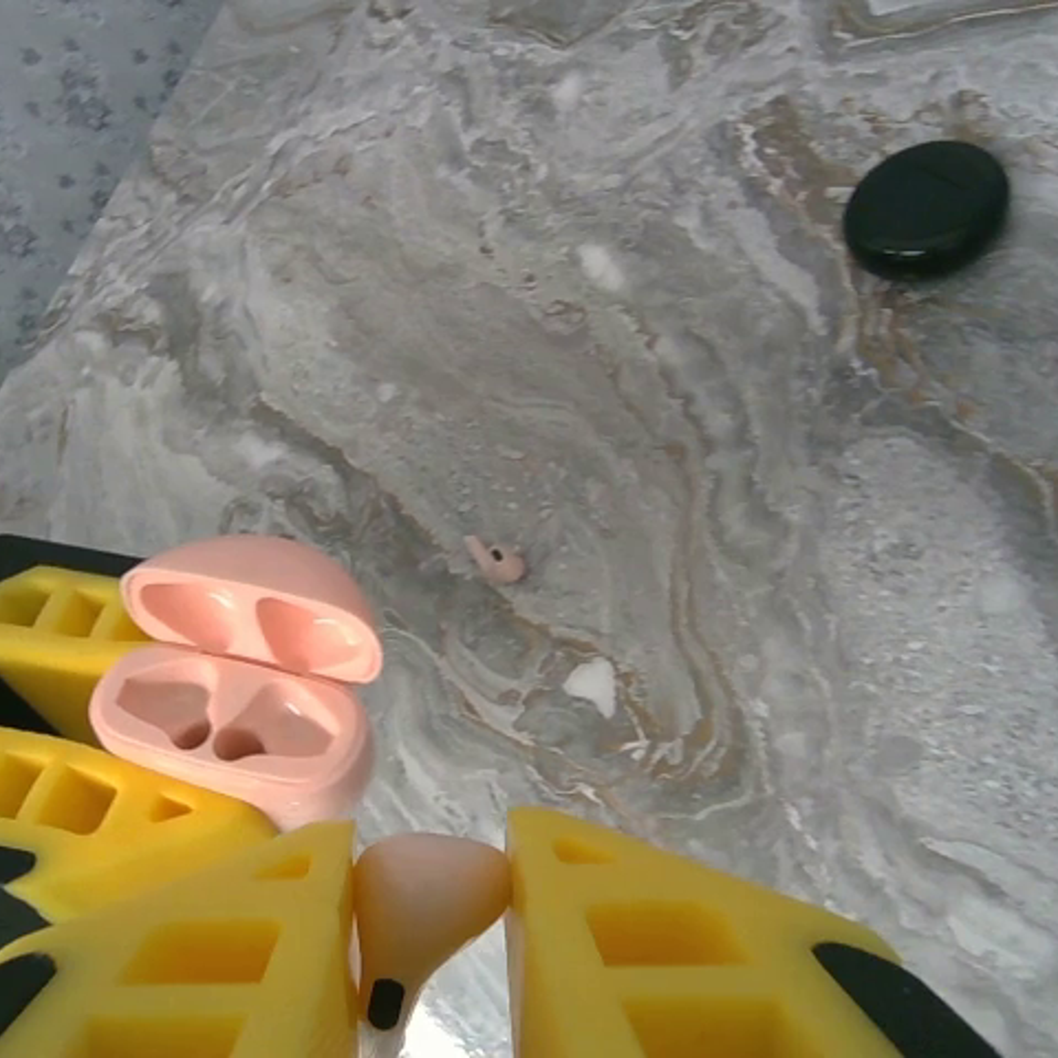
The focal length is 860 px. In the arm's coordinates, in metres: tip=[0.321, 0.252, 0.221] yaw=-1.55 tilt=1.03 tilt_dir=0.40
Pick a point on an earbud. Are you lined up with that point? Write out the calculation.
Earbud: pixel (430, 891)
Spot straight below the gripper: (432, 855)
Error right in the image ≈ 0.004 m
Error up in the image ≈ -0.004 m
Image right, in the arm's axes = (cos(yaw), sin(yaw)) = (cos(-1.55), sin(-1.55)) = (0.021, -1.000)
Image up, in the arm's axes = (-sin(yaw), cos(yaw)) = (1.000, 0.021)
Move = error right * image right + error up * image up = 0.004 * (0.021, -1.000) + (-0.004) * (1.000, 0.021) = (-0.004, -0.004) m
New position = tip + move = (0.321, 0.252) + (-0.004, -0.004) = (0.317, 0.248) m
Length of the move = sqrt((-0.004)^2 + (-0.004)^2) = 0.006 m
Lined up (within 0.02 m)? 0.006 < 0.02, so yes
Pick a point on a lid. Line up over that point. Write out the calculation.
Lid: pixel (270, 600)
Spot straight below the gripper: (432, 855)
Error right in the image ≈ -0.041 m
Error up in the image ≈ 0.044 m
Image right, in the arm's axes = (cos(yaw), sin(yaw)) = (cos(-1.55), sin(-1.55)) = (0.021, -1.000)
Image up, in the arm's axes = (-sin(yaw), cos(yaw)) = (1.000, 0.021)
Move = error right * image right + error up * image up = -0.041 * (0.021, -1.000) + 0.044 * (1.000, 0.021) = (0.043, 0.042) m
New position = tip + move = (0.321, 0.252) + (0.043, 0.042) = (0.364, 0.294) m
Length of the move = sqrt(0.043^2 + 0.042^2) = 0.060 m
Lined up before the move (within 0.02 m)? 0.060 >= 0.02, so no
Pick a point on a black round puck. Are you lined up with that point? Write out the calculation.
Black round puck: pixel (926, 210)
Spot straight below the gripper: (432, 855)
Error right in the image ≈ 0.086 m
Error up in the image ≈ 0.207 m
Image right, in the arm's axes = (cos(yaw), sin(yaw)) = (cos(-1.55), sin(-1.55)) = (0.021, -1.000)
Image up, in the arm's axes = (-sin(yaw), cos(yaw)) = (1.000, 0.021)
Move = error right * image right + error up * image up = 0.086 * (0.021, -1.000) + 0.207 * (1.000, 0.021) = (0.209, -0.082) m
New position = tip + move = (0.321, 0.252) + (0.209, -0.082) = (0.530, 0.170) m
Length of the move = sqrt(0.209^2 + (-0.082)^2) = 0.225 m
Lined up (within 0.02 m)? 0.225 >= 0.02, so no
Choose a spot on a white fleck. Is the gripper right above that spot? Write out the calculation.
White fleck: pixel (598, 263)
Spot straight below the gripper: (432, 855)
Error right in the image ≈ -0.030 m, ignoring height (the point only appears right of the landing spot because of the viewpoint)
Error up in the image ≈ 0.257 m
Image right, in the arm's axes = (cos(yaw), sin(yaw)) = (cos(-1.55), sin(-1.55)) = (0.021, -1.000)
Image up, in the arm's axes = (-sin(yaw), cos(yaw)) = (1.000, 0.021)
Move = error right * image right + error up * image up = -0.030 * (0.021, -1.000) + 0.257 * (1.000, 0.021) = (0.256, 0.035) m
New position = tip + move = (0.321, 0.252) + (0.256, 0.035) = (0.577, 0.287) m
Length of the move = sqrt(0.256^2 + 0.035^2) = 0.258 m
Lined up (within 0.02 m)? 0.258 >= 0.02, so no
